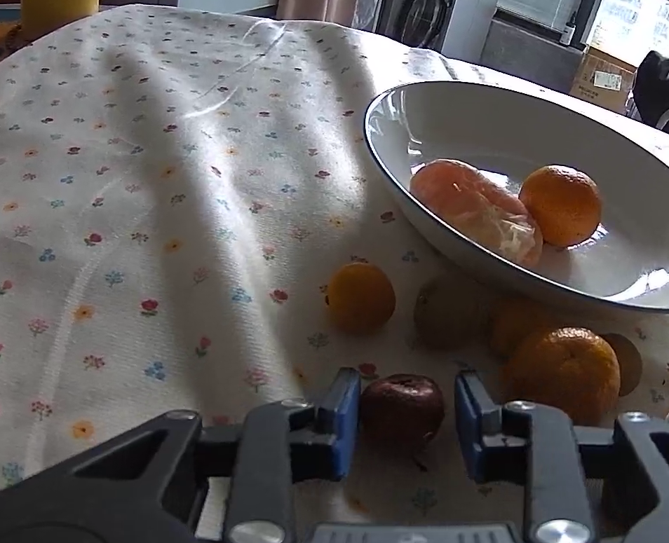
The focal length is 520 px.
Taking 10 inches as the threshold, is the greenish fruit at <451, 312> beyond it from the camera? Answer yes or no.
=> No.
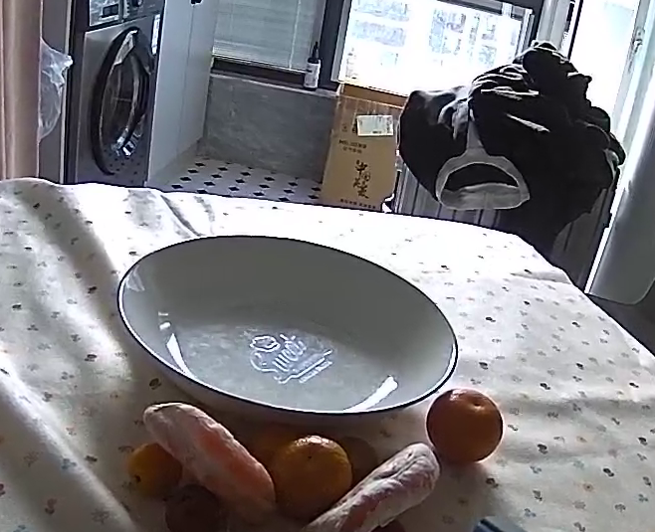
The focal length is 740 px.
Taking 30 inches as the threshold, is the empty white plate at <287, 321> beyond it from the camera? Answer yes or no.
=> No.
